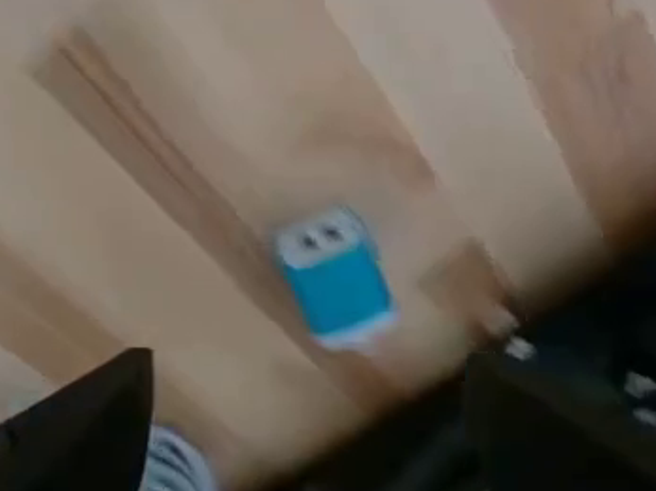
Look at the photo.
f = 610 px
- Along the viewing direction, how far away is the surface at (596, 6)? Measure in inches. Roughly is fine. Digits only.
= 9
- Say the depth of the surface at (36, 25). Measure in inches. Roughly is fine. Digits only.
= 7
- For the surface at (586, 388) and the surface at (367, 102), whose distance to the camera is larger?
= surface at (586, 388)
